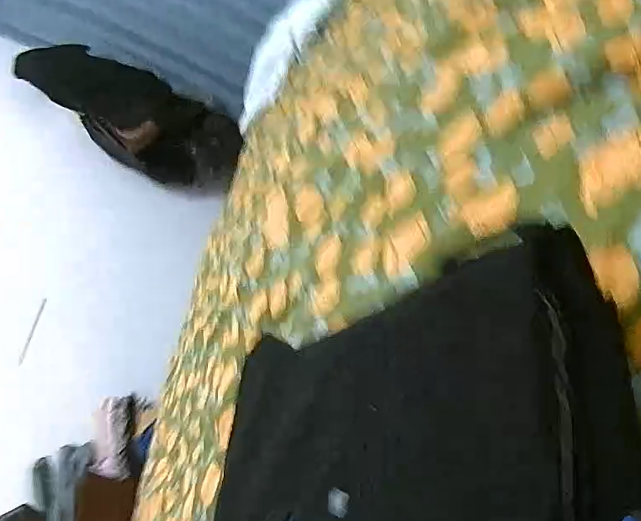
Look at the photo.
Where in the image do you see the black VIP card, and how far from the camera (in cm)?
I don't see a black VIP card.
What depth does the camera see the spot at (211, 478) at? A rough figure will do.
Around 52 cm.
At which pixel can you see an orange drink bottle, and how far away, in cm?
I don't see any orange drink bottle in this image.
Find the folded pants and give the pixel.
(433, 477)
